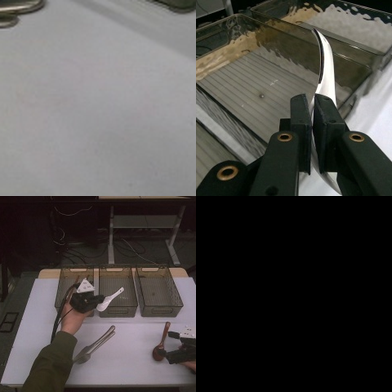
Please tell me whether point (120, 96) or point (40, 59) is farther from the camera.

point (40, 59)

Is point (184, 113) at less than 40 centimetres from the camera?

yes

I'd like to know the distance between point (120, 96) and point (184, 113). Give it in centimetres. Digits only.

3.3

In this photo, does point (7, 123) lie less than 26 centimetres from the point the shot was taken from?

yes

What's the range from the camera to point (176, 163) (centimetres)? Digits only.

14.7

Estimate depth: point (29, 86). Give it in centimetres. Digits only.

19.1

